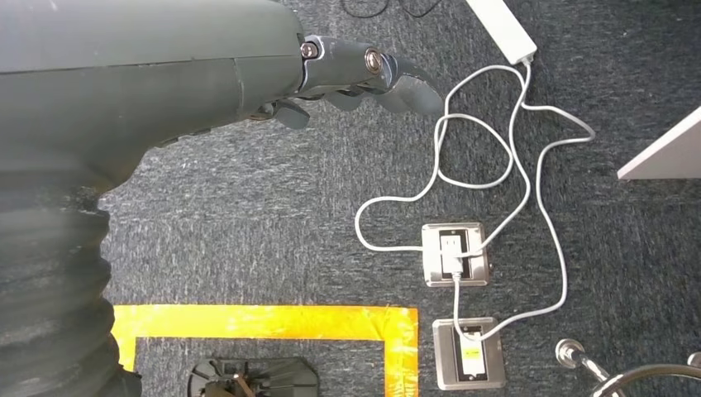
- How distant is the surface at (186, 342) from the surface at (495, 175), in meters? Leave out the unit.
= 0.731
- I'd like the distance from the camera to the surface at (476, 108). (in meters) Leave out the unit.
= 0.808
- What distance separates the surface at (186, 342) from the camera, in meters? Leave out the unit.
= 0.714
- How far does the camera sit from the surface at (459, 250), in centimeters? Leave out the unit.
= 72.0
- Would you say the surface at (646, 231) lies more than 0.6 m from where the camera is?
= yep
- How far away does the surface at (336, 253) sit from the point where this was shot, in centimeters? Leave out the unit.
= 73.4
